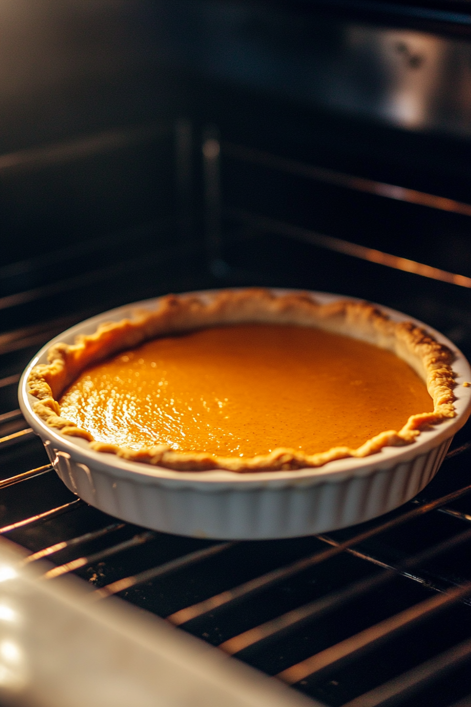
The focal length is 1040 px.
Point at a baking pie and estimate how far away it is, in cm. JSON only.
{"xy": [247, 384], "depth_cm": 57.1}
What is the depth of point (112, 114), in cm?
73.6
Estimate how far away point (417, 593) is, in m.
0.495
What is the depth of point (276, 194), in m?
0.782
